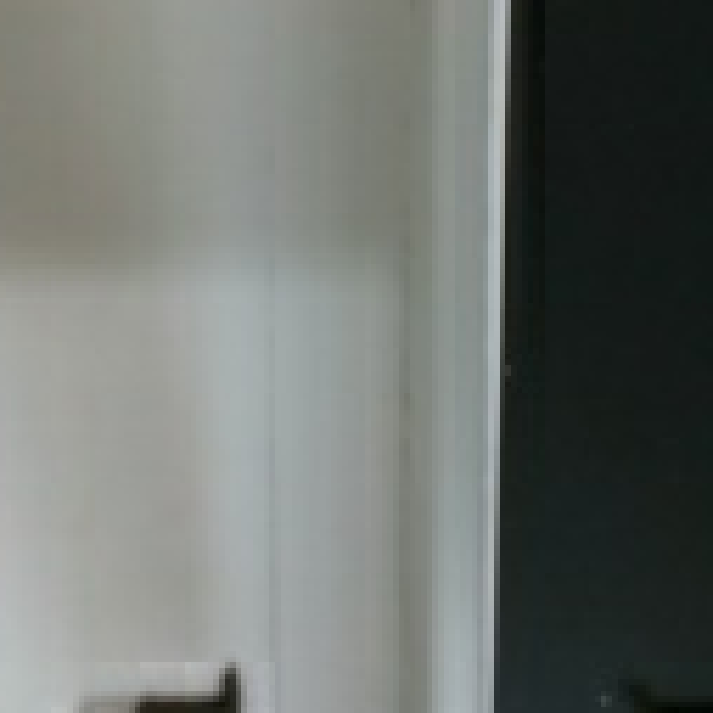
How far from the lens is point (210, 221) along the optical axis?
178mm

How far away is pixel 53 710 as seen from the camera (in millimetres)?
189

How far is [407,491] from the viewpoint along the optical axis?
185 millimetres

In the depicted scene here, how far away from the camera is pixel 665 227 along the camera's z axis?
186 millimetres

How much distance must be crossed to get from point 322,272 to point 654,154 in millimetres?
71

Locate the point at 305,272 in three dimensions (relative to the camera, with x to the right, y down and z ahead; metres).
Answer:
(-0.010, -0.010, 0.179)

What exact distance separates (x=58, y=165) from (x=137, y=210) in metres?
0.016

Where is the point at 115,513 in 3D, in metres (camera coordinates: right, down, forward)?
(-0.050, 0.018, 0.185)

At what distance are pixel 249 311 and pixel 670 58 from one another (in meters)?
0.092

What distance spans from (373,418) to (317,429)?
12mm

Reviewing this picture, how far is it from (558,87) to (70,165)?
0.325 ft

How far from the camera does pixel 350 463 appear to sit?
18.4 centimetres

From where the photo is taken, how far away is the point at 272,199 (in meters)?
0.176

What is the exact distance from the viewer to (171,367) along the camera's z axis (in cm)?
18.1

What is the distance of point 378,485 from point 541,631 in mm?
41

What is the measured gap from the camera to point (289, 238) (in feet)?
0.582

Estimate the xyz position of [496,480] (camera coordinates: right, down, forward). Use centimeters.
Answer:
(3.0, 1.5, 18.8)

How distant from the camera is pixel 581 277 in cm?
18.6
